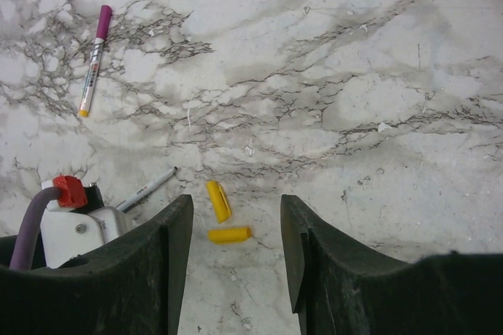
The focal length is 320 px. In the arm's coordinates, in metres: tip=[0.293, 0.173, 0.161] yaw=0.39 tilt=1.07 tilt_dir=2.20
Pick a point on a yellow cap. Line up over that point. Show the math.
Yellow cap: at (229, 236)
Where the gripper would land: (308, 203)
Offset right in the image: about -0.075 m
Offset up in the image: about -0.029 m
Image right, in the arm's axes = (cos(yaw), sin(yaw)) = (cos(0.39), sin(0.39)) = (0.925, 0.380)
Image up, in the arm's axes = (-sin(yaw), cos(yaw)) = (-0.380, 0.925)
Move = offset right * image right + offset up * image up = -0.075 * (0.925, 0.380) + (-0.029) * (-0.380, 0.925) = (-0.058, -0.055) m
Goal = tip + move = (0.293, 0.173) + (-0.058, -0.055) = (0.235, 0.118) m
Distance to move = sqrt((-0.058)^2 + (-0.055)^2) = 0.080 m
Lined up before moving (within 0.02 m)? 0.080 >= 0.02, so no
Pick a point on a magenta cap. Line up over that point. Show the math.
Magenta cap: at (106, 10)
Where the gripper would land: (308, 203)
Offset right in the image: about -0.241 m
Offset up in the image: about 0.243 m
Image right, in the arm's axes = (cos(yaw), sin(yaw)) = (cos(0.39), sin(0.39)) = (0.925, 0.380)
Image up, in the arm's axes = (-sin(yaw), cos(yaw)) = (-0.380, 0.925)
Move = offset right * image right + offset up * image up = -0.241 * (0.925, 0.380) + 0.243 * (-0.380, 0.925) = (-0.315, 0.133) m
Goal = tip + move = (0.293, 0.173) + (-0.315, 0.133) = (-0.022, 0.306) m
Distance to move = sqrt((-0.315)^2 + 0.133^2) = 0.342 m
Lined up before moving (within 0.02 m)? 0.342 >= 0.02, so no
